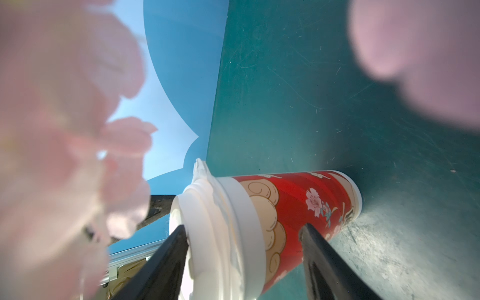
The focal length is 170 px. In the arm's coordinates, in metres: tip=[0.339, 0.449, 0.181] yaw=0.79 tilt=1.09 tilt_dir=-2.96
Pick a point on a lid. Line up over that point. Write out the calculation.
Lid: pixel (197, 215)
Where the gripper would land: (240, 240)
Gap right in the image ≈ -0.010 m
Gap up in the image ≈ 0.014 m
Image right, in the arm's axes = (cos(yaw), sin(yaw)) = (cos(0.79), sin(0.79)) = (0.704, 0.710)
Image up, in the arm's axes = (-sin(yaw), cos(yaw)) = (-0.710, 0.704)
Move = gap right × image right + gap up × image up = -0.010 × (0.704, 0.710) + 0.014 × (-0.710, 0.704) = (-0.017, 0.003) m
Goal = tip + move = (0.339, 0.449) + (-0.017, 0.003) = (0.322, 0.452) m
Length of the move = √((-0.017)² + 0.003²) = 0.017 m
Already lined up (within 0.02 m)? 0.017 < 0.02, so yes
